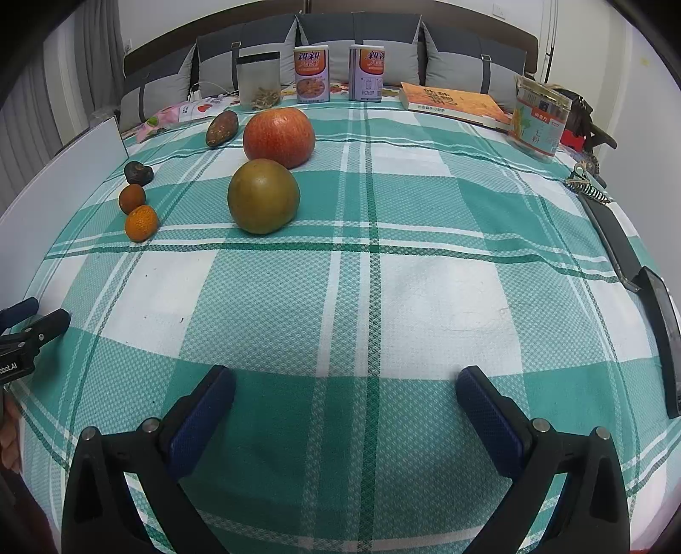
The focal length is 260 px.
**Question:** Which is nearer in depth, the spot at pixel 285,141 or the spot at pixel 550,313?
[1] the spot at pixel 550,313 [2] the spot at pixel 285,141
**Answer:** [1] the spot at pixel 550,313

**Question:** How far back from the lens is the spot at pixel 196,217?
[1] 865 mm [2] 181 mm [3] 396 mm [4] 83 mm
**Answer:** [2] 181 mm

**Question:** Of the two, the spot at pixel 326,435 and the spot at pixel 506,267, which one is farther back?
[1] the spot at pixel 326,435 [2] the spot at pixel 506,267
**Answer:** [2] the spot at pixel 506,267

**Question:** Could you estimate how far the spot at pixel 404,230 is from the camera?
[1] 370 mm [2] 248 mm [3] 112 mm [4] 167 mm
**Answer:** [4] 167 mm

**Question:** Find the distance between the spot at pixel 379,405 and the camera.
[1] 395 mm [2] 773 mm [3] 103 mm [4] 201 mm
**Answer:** [3] 103 mm

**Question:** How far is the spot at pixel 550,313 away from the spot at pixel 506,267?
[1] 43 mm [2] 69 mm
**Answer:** [1] 43 mm

